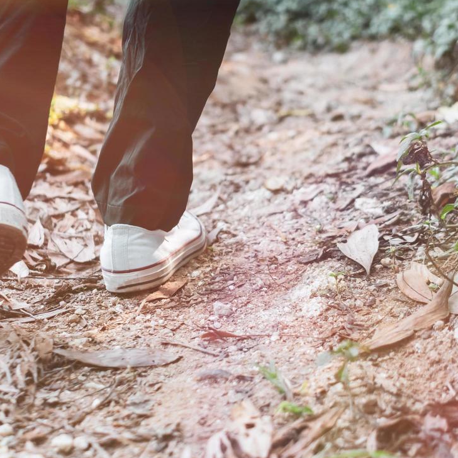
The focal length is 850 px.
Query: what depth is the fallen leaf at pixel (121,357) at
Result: 40.7 inches.
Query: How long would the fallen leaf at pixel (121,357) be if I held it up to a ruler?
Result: 5.9 inches.
